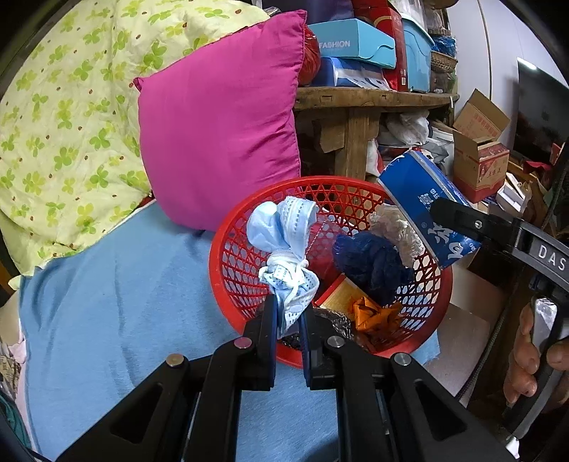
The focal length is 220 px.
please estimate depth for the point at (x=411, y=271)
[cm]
21.6cm
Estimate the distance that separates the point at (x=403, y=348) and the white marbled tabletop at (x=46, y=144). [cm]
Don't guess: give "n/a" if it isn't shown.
n/a
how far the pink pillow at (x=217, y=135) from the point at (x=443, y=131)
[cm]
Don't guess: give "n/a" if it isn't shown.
167.0cm
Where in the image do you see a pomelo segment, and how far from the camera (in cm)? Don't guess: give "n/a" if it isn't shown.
n/a
